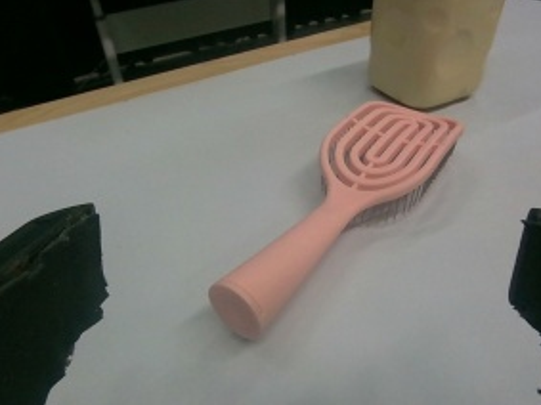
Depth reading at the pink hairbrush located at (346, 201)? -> 23.7 centimeters.
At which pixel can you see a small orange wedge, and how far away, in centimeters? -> Not visible.
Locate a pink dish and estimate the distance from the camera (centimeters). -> Not in frame.
